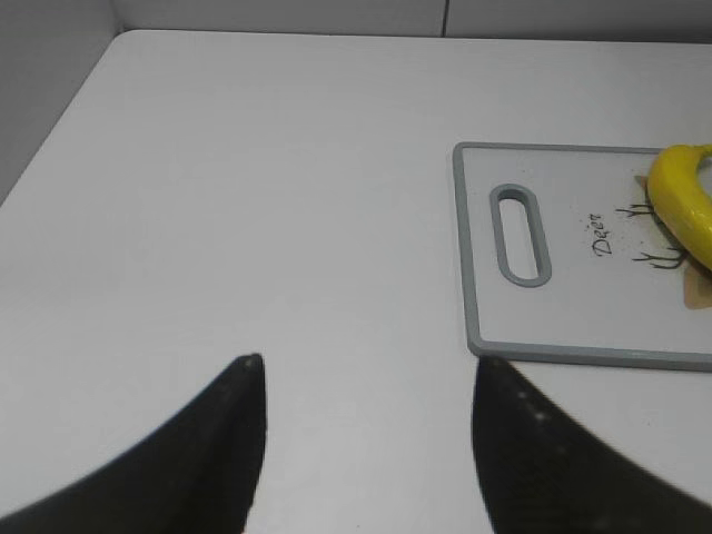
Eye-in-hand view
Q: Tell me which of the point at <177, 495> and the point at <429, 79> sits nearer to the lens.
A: the point at <177, 495>
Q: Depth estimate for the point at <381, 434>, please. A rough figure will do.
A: 0.35 meters
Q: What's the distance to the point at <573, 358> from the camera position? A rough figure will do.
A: 0.38 meters
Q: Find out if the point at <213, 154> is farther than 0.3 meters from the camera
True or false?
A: true
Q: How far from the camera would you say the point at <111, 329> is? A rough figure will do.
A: 0.39 meters
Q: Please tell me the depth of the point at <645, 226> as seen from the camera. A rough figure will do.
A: 0.45 meters
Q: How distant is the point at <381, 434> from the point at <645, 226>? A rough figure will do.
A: 0.28 meters
